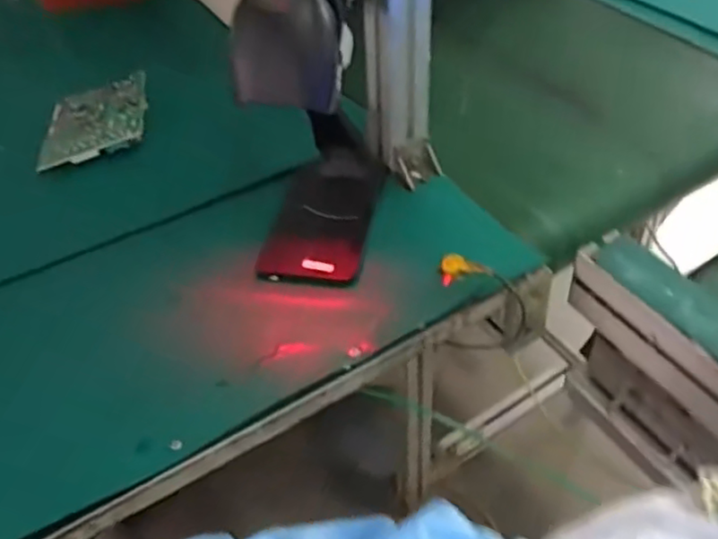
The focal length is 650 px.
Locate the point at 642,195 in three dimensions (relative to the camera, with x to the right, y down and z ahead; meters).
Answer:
(0.262, -0.069, 0.577)

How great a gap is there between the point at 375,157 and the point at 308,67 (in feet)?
0.608

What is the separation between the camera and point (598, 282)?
476 millimetres

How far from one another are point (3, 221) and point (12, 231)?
0.069 feet

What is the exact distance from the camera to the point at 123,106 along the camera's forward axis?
2.150ft

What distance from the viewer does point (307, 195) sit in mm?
566

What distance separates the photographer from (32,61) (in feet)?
3.182

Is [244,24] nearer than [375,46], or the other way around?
[244,24]

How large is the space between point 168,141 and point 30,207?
282mm

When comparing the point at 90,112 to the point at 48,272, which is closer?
the point at 48,272

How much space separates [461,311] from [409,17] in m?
0.233

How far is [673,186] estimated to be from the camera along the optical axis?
1.945 feet

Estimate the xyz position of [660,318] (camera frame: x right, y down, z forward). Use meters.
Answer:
(0.210, 0.034, 0.439)

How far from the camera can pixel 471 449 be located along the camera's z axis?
1.069 m

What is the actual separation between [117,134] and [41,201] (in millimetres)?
280

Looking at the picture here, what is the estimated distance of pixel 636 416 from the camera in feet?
1.679

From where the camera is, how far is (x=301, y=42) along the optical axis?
0.410 metres

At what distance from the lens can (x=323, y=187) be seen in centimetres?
57.4

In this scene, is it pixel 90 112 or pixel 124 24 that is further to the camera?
pixel 124 24

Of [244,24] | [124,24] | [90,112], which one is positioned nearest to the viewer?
[244,24]

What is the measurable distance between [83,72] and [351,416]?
1.005 metres

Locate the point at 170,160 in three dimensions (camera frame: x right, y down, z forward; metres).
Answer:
(-0.299, -0.179, 1.069)

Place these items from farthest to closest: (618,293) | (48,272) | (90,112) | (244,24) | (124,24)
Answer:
1. (124,24)
2. (90,112)
3. (48,272)
4. (618,293)
5. (244,24)
